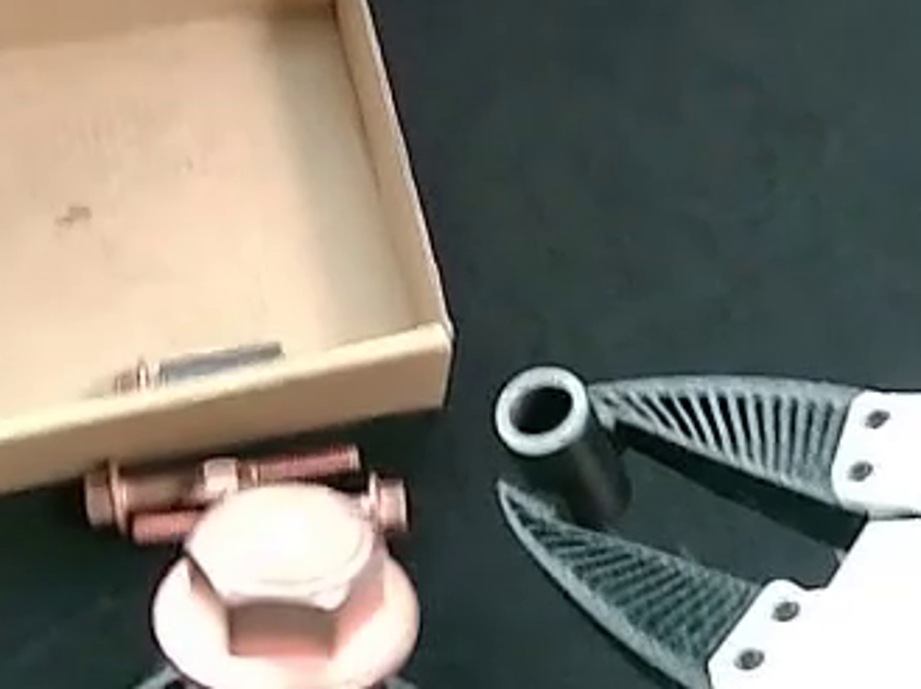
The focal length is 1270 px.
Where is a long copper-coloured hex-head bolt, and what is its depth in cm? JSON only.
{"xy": [116, 497], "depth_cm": 34.8}
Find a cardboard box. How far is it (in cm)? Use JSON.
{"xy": [102, 141], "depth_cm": 40.0}
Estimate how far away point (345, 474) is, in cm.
36.5
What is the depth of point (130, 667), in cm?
34.2
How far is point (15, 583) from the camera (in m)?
0.351
